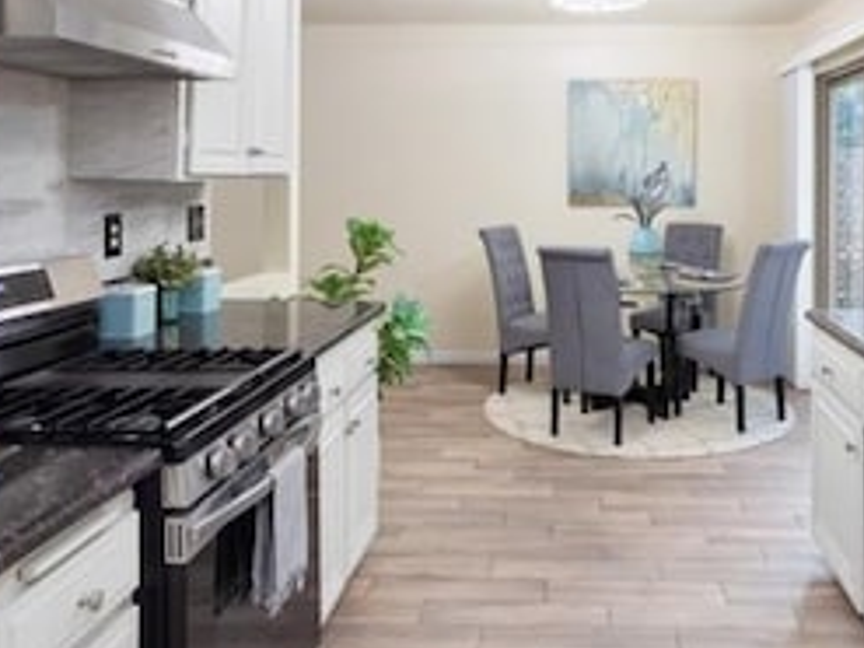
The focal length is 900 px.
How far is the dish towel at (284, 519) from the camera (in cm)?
196.5
